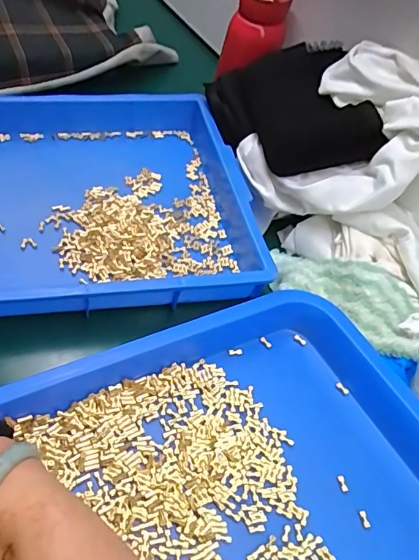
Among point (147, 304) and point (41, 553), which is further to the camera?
point (147, 304)

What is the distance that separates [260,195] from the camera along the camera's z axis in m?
0.49

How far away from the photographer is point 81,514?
0.20 meters

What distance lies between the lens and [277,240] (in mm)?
520

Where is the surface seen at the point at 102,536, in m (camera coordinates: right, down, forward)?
(-0.051, 0.124, 0.199)

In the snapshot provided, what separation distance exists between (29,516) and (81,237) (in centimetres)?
29.8

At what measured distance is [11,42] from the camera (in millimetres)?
569

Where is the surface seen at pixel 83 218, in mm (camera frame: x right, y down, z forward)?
(-132, -61, 461)

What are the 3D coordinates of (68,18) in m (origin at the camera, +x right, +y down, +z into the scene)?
(-0.200, -0.355, 0.656)

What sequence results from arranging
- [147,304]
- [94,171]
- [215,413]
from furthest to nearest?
[94,171] > [147,304] > [215,413]

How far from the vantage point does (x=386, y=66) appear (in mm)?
475

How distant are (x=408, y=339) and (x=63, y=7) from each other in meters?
0.61

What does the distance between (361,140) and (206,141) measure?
0.661ft

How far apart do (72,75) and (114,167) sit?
0.17 m

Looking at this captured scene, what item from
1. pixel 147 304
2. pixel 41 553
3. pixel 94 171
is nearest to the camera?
pixel 41 553

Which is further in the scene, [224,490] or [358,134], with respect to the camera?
[358,134]

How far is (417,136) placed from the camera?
44.3 cm

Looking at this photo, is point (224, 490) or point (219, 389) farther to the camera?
point (219, 389)

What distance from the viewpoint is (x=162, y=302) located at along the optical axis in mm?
417

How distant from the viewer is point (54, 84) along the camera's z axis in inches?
23.16

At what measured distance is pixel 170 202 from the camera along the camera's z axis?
514 mm

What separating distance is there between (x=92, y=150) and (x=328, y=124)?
26.2 cm

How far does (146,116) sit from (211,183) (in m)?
0.12
